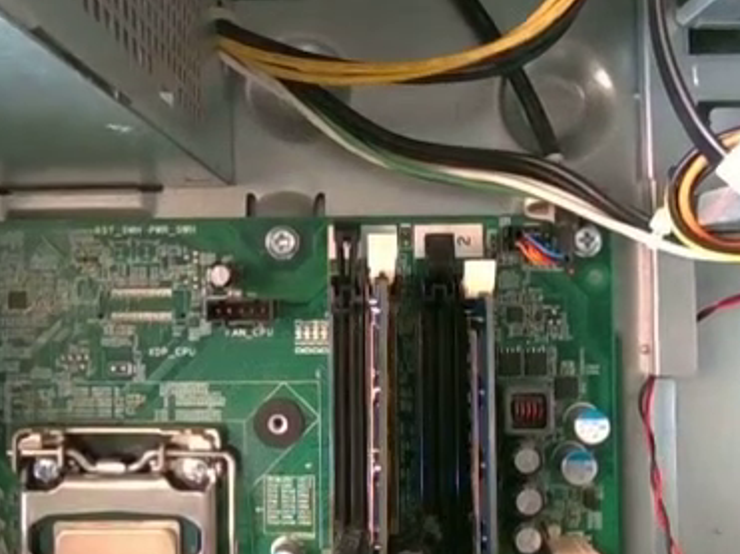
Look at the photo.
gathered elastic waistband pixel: No gathered elastic waistband in view
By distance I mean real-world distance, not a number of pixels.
spatial distance pixel <499, 295> to pixel <128, 70>: 4.2 inches
camera range to the memory stick at <375, 423>: 6.7 inches
